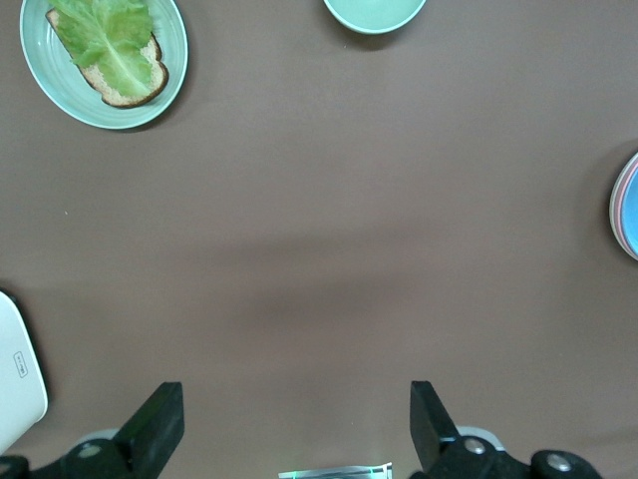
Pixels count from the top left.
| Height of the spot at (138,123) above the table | 2.1 cm |
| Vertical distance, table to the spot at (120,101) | 1.8 cm |
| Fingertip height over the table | 39.9 cm |
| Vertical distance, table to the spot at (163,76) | 1.6 cm |
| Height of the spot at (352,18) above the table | 1.8 cm |
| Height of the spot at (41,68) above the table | 1.5 cm |
